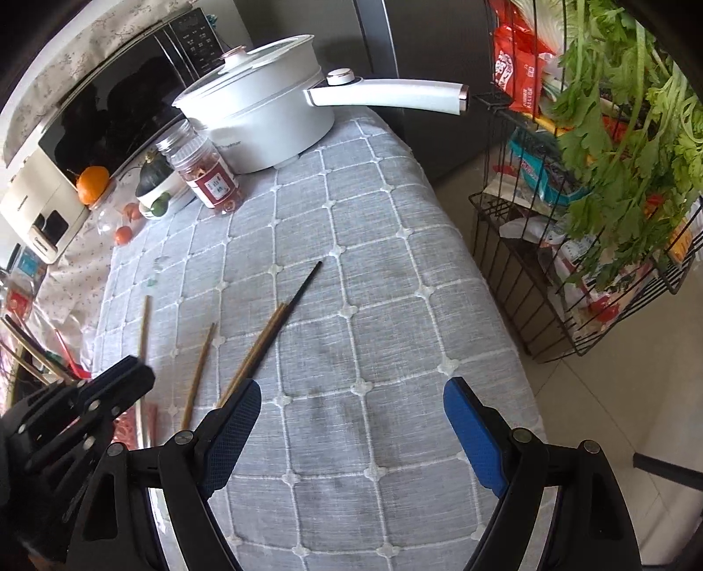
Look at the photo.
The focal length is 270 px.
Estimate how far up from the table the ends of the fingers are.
The drop is 8.4 centimetres.
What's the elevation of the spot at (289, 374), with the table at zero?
Its height is 0.0 centimetres.
